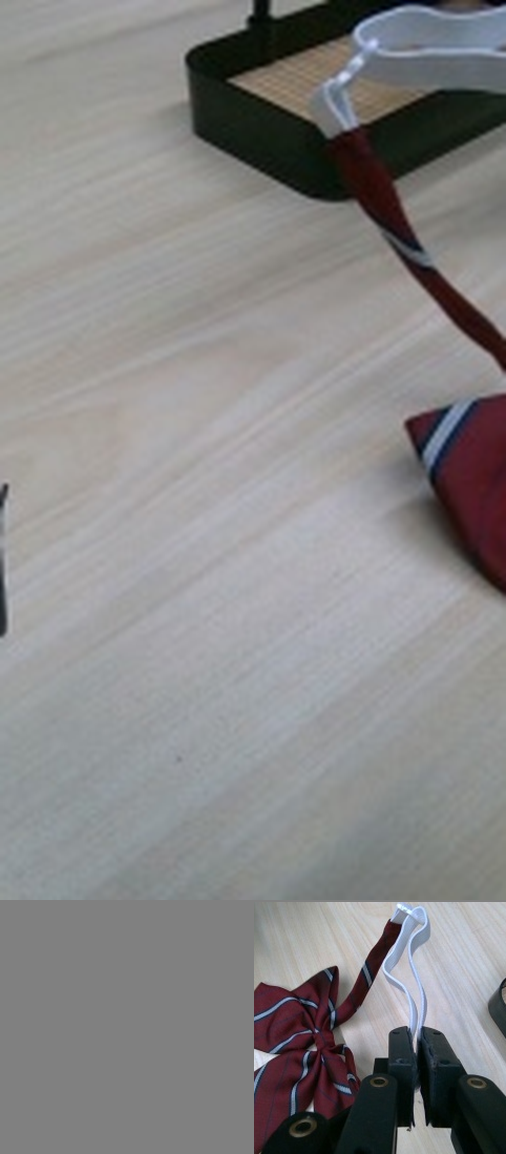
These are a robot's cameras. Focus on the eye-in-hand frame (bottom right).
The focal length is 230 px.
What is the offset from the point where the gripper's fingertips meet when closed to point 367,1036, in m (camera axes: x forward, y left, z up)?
(0.096, 0.025, -0.002)

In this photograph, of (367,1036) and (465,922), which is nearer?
(367,1036)

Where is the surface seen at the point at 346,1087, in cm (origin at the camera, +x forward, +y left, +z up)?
(18.4, 2.6, -4.7)

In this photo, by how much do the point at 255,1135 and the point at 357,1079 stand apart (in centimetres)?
9.2

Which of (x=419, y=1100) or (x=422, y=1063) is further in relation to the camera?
(x=419, y=1100)

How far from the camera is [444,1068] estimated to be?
7.1cm

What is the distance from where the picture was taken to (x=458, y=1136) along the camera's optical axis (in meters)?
0.068

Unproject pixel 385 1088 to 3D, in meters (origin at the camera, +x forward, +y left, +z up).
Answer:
(0.067, -0.002, -0.018)

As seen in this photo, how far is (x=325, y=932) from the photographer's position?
9.61 inches

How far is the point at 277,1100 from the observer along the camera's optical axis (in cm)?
19.2

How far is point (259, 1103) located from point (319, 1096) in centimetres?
5.0

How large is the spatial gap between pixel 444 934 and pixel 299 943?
0.151 meters

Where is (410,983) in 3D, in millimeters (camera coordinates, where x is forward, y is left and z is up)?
(217, -30, 43)

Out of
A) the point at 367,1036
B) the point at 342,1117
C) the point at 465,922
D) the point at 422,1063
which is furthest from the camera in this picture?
the point at 465,922

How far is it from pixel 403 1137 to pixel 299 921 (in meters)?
0.241

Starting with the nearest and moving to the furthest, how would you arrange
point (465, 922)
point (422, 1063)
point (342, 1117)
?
point (342, 1117)
point (422, 1063)
point (465, 922)

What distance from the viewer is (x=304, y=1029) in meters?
0.206

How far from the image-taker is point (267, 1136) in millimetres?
186

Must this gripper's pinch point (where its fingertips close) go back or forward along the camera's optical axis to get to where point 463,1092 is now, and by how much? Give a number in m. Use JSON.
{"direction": "back", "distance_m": 0.048}

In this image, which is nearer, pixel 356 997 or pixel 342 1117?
pixel 342 1117

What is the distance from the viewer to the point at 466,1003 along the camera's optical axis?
0.205 m

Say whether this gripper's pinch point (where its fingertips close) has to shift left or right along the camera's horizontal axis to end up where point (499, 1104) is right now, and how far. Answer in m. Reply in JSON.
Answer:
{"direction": "right", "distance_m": 0.016}

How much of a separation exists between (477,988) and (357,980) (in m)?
0.111

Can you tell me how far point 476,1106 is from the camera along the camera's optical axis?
5.7cm

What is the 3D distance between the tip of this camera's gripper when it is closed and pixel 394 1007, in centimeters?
10.4

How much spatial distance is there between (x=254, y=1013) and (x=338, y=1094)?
0.109m

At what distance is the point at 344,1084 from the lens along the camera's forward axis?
0.606 ft
